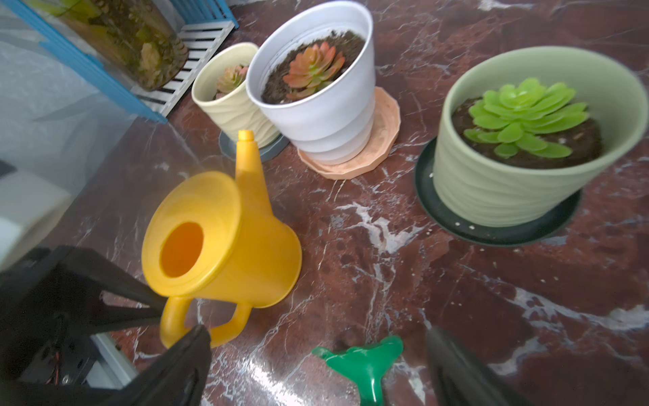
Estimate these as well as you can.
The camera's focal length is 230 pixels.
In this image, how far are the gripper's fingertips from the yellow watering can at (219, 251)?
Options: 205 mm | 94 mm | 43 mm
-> 94 mm
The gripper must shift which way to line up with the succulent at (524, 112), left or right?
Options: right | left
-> right
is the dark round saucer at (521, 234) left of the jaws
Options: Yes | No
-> No
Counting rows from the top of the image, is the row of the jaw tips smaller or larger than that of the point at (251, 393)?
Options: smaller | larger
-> smaller
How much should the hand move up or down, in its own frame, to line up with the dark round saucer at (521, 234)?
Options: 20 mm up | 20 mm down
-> 20 mm down
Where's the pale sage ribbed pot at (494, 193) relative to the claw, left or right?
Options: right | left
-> right
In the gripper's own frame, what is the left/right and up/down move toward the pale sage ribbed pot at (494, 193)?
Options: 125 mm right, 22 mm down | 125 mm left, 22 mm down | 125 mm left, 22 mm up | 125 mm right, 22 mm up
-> 125 mm right, 22 mm up
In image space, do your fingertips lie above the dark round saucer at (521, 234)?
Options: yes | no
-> no
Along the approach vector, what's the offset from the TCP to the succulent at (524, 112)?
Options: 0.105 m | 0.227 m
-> 0.105 m
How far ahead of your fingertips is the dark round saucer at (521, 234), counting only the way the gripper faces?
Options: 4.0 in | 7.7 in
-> 4.0 in
